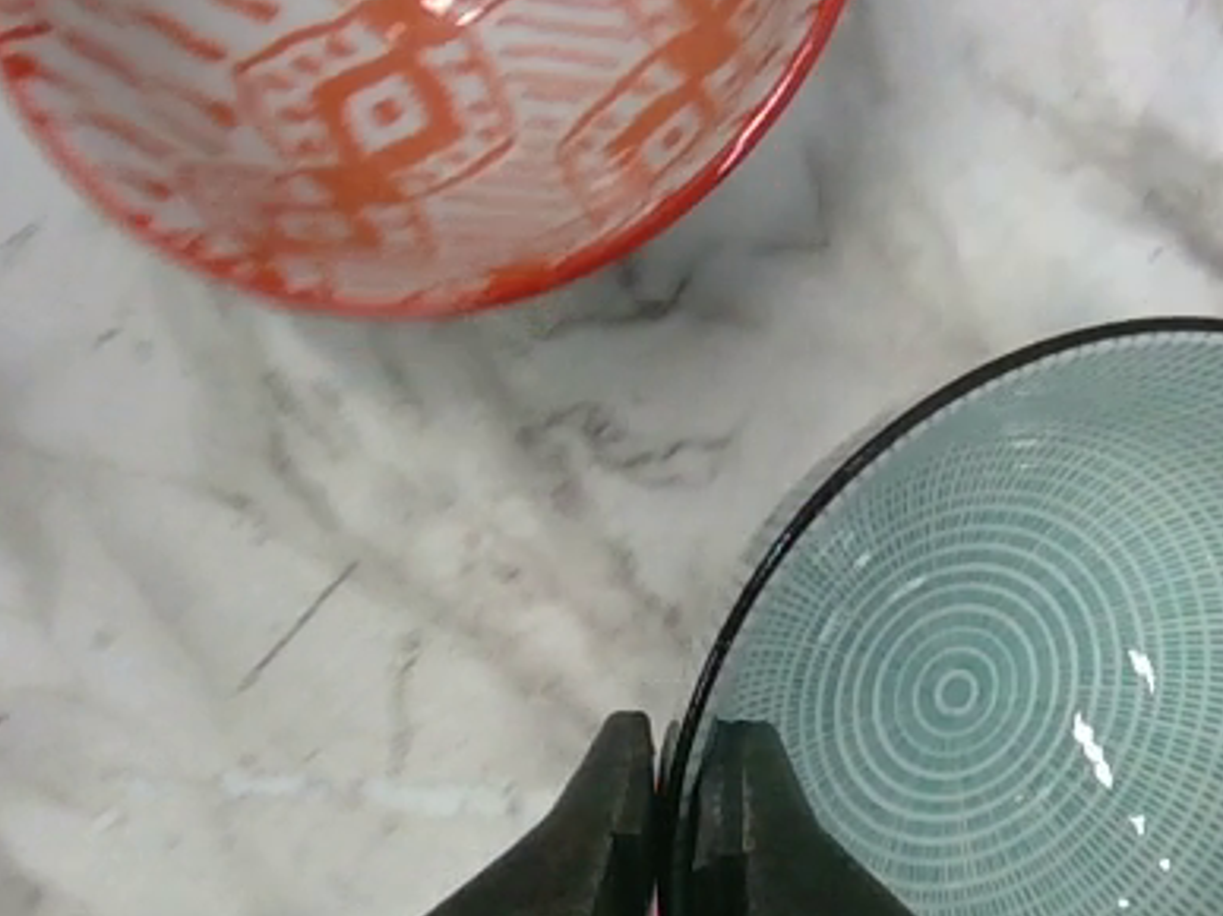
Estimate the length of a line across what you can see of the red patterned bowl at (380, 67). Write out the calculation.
Physical size ~ 10.0 cm
Edge pixels: (1, 69), (804, 69)
Size in the image = 804 - 1 = 803 px
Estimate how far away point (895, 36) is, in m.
0.196
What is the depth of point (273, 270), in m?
0.155
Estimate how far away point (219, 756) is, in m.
0.221
